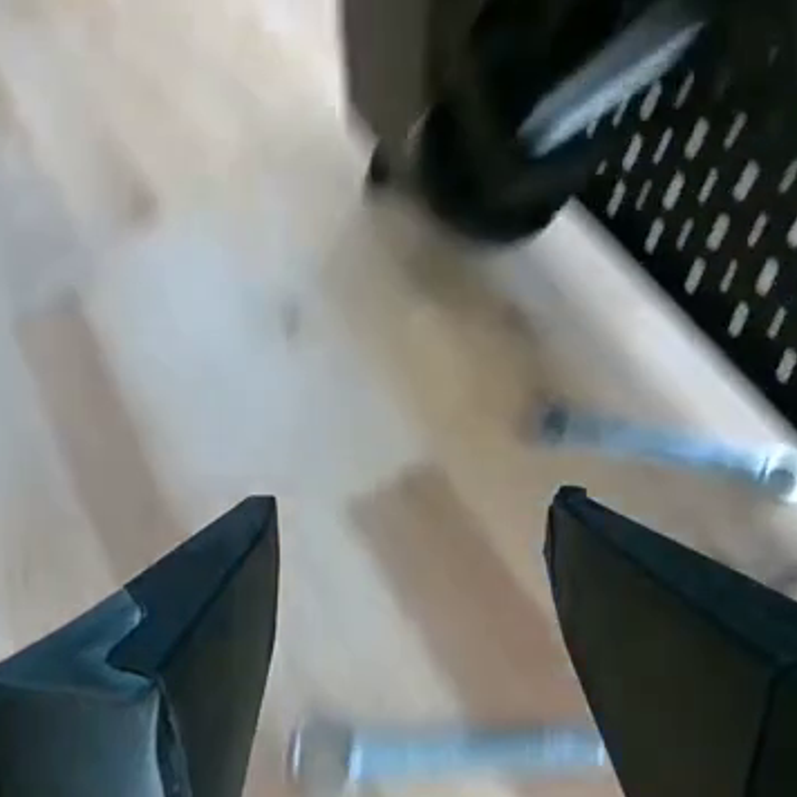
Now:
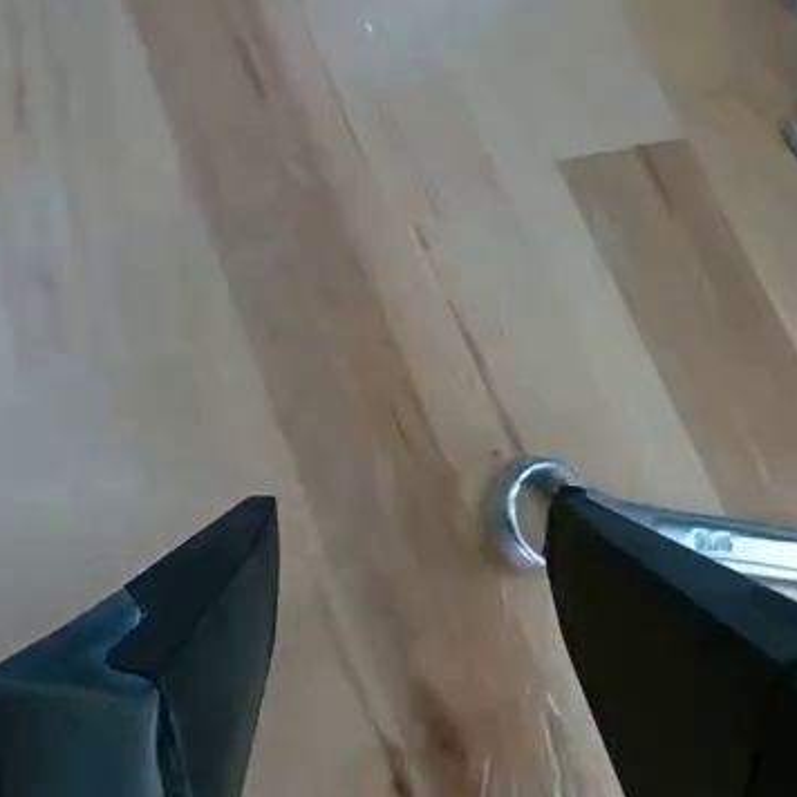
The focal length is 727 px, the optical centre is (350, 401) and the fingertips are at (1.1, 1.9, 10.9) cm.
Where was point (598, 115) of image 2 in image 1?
[359, 452]
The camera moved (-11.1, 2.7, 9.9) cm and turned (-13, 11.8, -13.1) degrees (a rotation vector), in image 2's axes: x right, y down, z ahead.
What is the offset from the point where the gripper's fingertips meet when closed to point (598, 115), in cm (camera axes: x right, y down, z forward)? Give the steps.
Match in image 1: (359, 452)
Lens distortion: small
Without the rotation = (359, 452) rotated by (13, -11.8, 13.1) degrees = (215, 269)
Parallax in x = 215 − 598 = -383 px
Pixels from centre = 215 − 350 = -135 px
Depth = (focal length × move right − pixels from centre × move ahead) / parallax = (727 × (-11.1) − (-135) × 9.9) / (-383) = (-8069.7 − (-1336.5)) / (-383) = -6733.2 / (-383) = 17.6 cm
Right of the camera = (x − centre x) × depth / focal length = (598 − 350) × 17.6 / 727 = 6.0 cm
Down from the camera = (y − centre y) × depth / focal length = (115 − 401) × 17.6 / 727 = -6.9 cm
From the fingertips = (right, down, depth) − fingertips = (6.0, -6.9, 17.6) − (1.1, 1.9, 10.9) = (4.9, -8.8, 6.7) cm
Between the fingers? no
